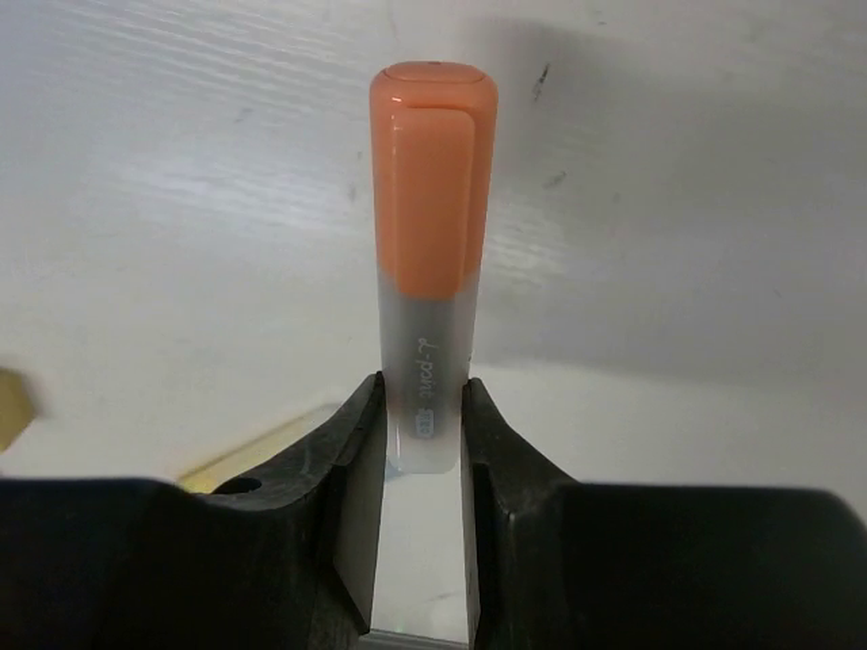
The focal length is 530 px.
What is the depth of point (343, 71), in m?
0.146
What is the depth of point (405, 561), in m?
0.310
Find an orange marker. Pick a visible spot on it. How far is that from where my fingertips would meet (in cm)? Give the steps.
Where the fingertips would meet: pixel (424, 389), depth ≈ 14.9 cm
Orange marker: pixel (431, 109), depth ≈ 8.9 cm
Forward = object depth - fingertip depth = 8.9 - 14.9 = -6.0 cm
Right of the fingertips ≈ 0.3 cm
Down from the fingertips ≈ -5.5 cm
Total distance = √(forward² + right² + down²) = √((-6.0)² + 0.3² + (-5.5)²) = 8.1 cm
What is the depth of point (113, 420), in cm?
24.7
